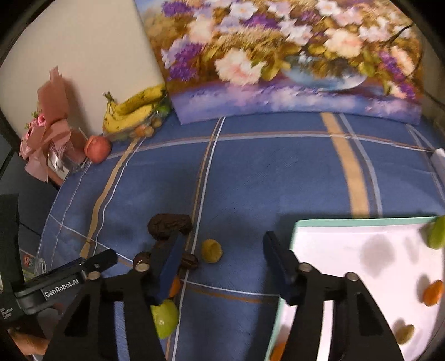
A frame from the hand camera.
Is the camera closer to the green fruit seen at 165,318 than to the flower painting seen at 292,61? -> Yes
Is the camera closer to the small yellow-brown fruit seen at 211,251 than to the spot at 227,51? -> Yes
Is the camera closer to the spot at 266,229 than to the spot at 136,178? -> Yes
